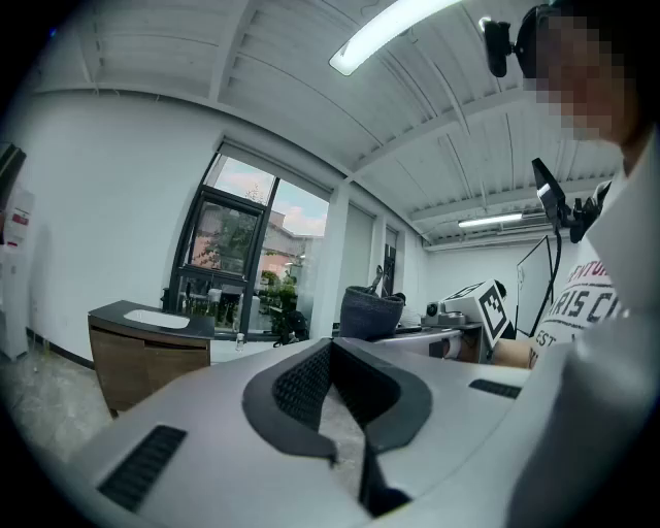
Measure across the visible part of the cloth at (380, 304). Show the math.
Actual size ≈ 5.5 cm
Opposite edges: (342, 299), (402, 308)
Apparent size = sqrt((402 - 342)^2 + (308 - 299)^2) = 61 px
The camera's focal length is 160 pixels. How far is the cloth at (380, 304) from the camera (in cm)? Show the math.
Depth = focal length * actual size / apparent size = 160 * 5.5 / 61 = 14.4 cm
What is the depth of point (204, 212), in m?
1.358
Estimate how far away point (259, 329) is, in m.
1.698
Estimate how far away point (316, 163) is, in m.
1.816
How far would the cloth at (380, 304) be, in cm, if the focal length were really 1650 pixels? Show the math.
Depth = focal length * actual size / apparent size = 1650 * 5.5 / 61 = 148.8 cm
